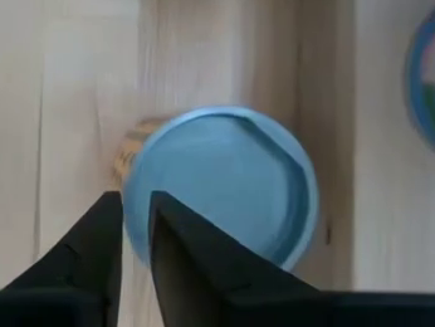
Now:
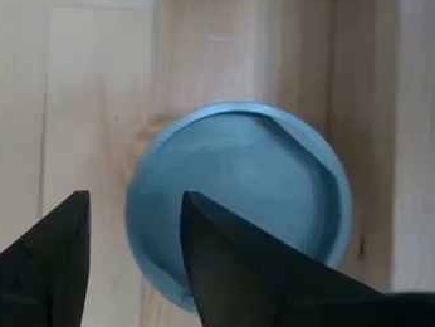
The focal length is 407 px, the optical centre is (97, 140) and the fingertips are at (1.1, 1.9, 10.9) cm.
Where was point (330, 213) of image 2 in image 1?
[299, 203]
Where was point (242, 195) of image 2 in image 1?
[223, 189]
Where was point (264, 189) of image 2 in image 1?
[247, 182]
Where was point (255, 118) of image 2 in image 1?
[235, 120]
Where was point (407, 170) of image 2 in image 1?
[365, 163]
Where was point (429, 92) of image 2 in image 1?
[382, 93]
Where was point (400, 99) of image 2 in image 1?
[358, 100]
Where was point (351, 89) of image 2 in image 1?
[317, 90]
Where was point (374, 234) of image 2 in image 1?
[338, 223]
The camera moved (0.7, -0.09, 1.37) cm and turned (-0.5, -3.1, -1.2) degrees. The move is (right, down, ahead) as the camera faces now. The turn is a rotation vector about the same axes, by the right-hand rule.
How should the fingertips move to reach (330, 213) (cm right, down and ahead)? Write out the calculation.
Match in image 1: (299, 203)
Lens distortion: small
With the camera's turn undone = (299, 203) rotated by (0.5, 3.1, 1.2) degrees = (326, 206)
Disparity in y = 206 − 213 = -7 px, too small to triangulate
Depth ≈ 11.7 cm
Right of the camera = (x − centre x) × depth / focal length = (330 − 97) × 11.7 / 407 = 6.7 cm
Down from the camera = (y − centre y) × depth / focal length = (213 − 140) × 11.7 / 407 = 2.1 cm
From the fingertips = (right, down, depth) − fingertips = (6.7, 2.1, 11.7) − (1.1, 1.9, 10.9) = (5.6, 0.2, 0.8) cm
Between the fingers? no
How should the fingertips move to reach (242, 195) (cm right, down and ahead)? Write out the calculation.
Match in image 1: (223, 189)
Lens distortion: small
With the camera's turn undone = (223, 189) rotated by (0.5, 3.1, 1.2) degrees = (246, 189)
Disparity in y = 189 − 195 = -6 px, too small to triangulate
Depth ≈ 12.0 cm
Right of the camera = (x − centre x) × depth / focal length = (242 − 97) × 12.0 / 407 = 4.3 cm
Down from the camera = (y − centre y) × depth / focal length = (195 − 140) × 12.0 / 407 = 1.6 cm
From the fingertips = (right, down, depth) − fingertips = (4.3, 1.6, 12.0) − (1.1, 1.9, 10.9) = (3.2, -0.3, 1.1) cm
Between the fingers? maybe
